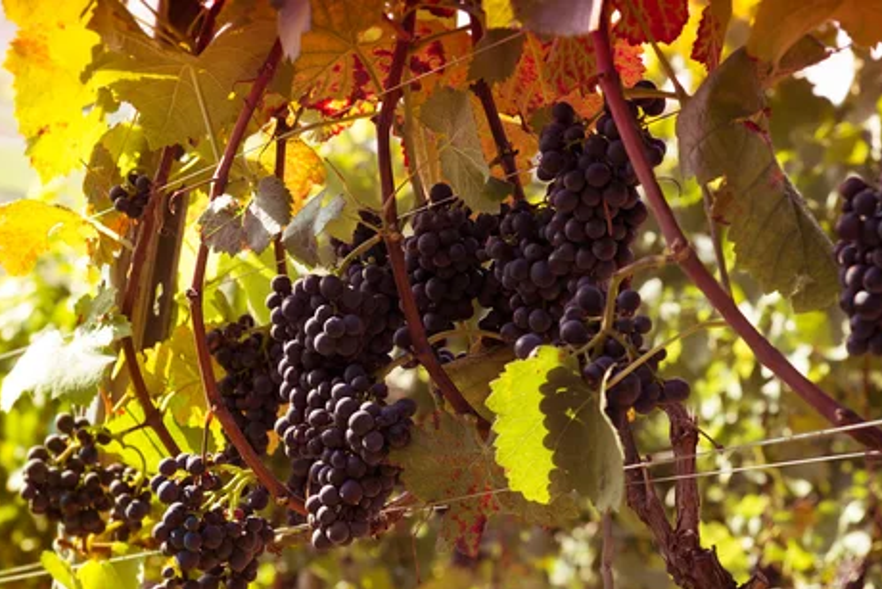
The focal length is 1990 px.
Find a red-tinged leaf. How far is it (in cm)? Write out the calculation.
Pixel: (562, 75)
Edge pixels: (495, 91), (641, 56)
Span in pixels = sqrt((641 - 495)**2 + (91 - 56)**2) = 150 px
Actual span ~ 8.5 cm
Depth = focal length * actual span / span in pixels = 1990 * 8.5 / 150 = 112.8 cm
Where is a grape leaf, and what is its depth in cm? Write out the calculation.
Pixel: (754, 187)
Edge pixels: (706, 79), (812, 307)
Span in pixels = sqrt((812 - 706)**2 + (307 - 79)**2) = 251 px
Actual span ~ 12.7 cm
Depth = focal length * actual span / span in pixels = 1990 * 12.7 / 251 = 100.7 cm
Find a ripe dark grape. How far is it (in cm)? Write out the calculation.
Pixel: (340, 390)
Edge pixels: (340, 543), (359, 229)
Span in pixels = sqrt((359 - 340)**2 + (543 - 229)**2) = 315 px
Actual span ~ 17.3 cm
Depth = focal length * actual span / span in pixels = 1990 * 17.3 / 315 = 109.3 cm
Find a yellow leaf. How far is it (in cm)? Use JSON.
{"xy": [35, 233], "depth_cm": 134.1}
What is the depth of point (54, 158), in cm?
135.4
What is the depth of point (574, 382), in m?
0.994
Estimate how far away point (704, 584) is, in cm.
107.4
